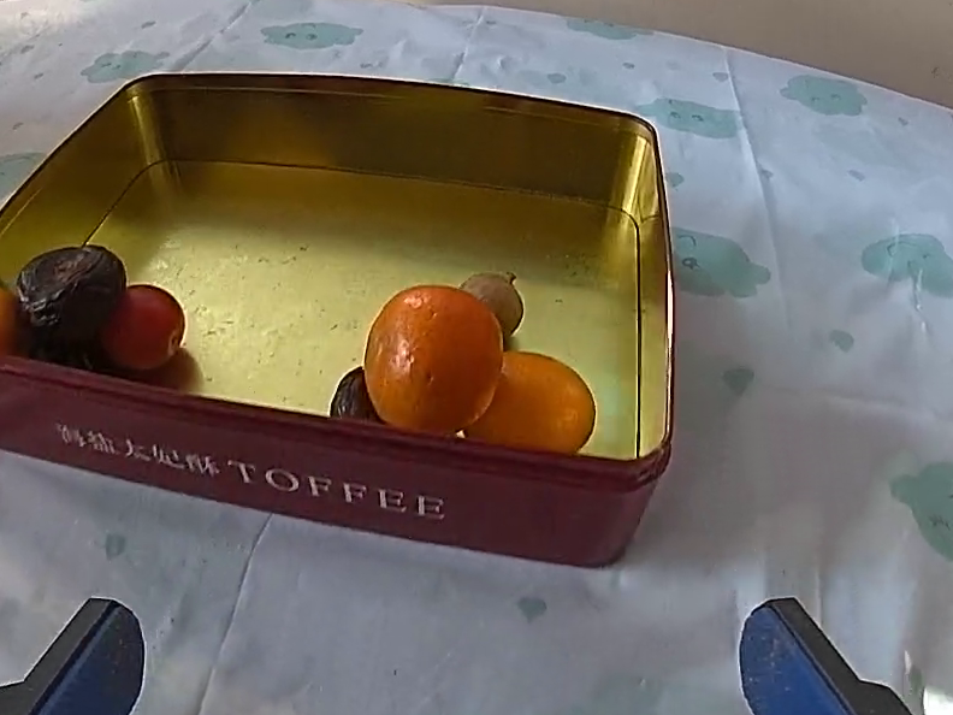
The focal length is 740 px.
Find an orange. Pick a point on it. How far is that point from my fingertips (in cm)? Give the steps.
Where the fingertips would meet: pixel (449, 599), depth ≈ 12.9 cm
Orange: pixel (431, 362), depth ≈ 18.7 cm
Forward = object depth − fingertip depth = 18.7 − 12.9 = 5.8 cm
Right of the fingertips ≈ -0.4 cm
Down from the fingertips ≈ -4.5 cm
Straight-line distance = √(forward² + right² + down²) = √(5.8² + (-0.4)² + (-4.5)²) = 7.4 cm
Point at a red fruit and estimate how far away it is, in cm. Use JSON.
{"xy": [143, 330], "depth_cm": 23.3}
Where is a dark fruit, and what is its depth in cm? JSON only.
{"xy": [70, 291], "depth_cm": 21.1}
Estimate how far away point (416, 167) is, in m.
0.32
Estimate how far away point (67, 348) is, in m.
0.22
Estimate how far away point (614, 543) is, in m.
0.20
